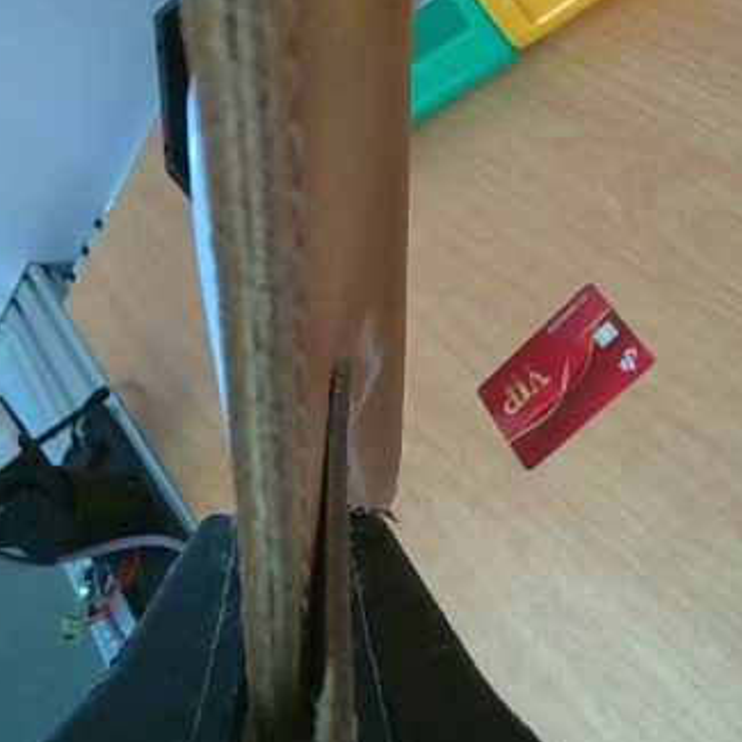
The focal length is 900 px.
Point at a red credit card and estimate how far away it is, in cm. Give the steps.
Location: (583, 359)
Opposite edges: (500, 430), (623, 322)
Apparent span = √((623 − 500)² + (430 − 322)²) = 164 px
Actual span ≈ 8.4 cm
Distance from the camera = focal length × actual span ÷ apparent span = 900 × 8.4 ÷ 164 = 46.1 cm
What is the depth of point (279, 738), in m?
0.069
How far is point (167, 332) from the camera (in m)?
0.700
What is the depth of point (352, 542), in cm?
8.1
